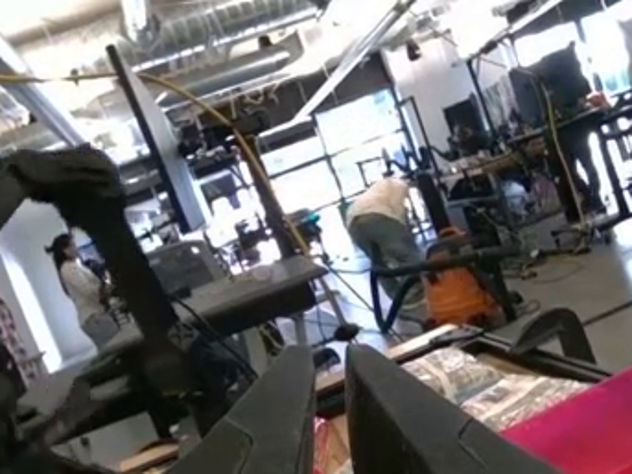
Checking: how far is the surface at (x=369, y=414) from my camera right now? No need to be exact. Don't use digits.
nine centimetres
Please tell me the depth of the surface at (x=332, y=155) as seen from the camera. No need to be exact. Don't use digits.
four hundred eighty-seven centimetres
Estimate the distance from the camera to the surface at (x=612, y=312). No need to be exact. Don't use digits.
two hundred ninety-six centimetres
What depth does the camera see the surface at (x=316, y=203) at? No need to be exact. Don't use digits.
four hundred eighty-one centimetres
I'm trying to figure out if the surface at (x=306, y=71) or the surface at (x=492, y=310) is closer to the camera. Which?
the surface at (x=492, y=310)
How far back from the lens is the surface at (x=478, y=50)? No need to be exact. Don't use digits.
five hundred one centimetres
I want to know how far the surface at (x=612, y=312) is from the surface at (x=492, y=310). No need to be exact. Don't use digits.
sixty-five centimetres
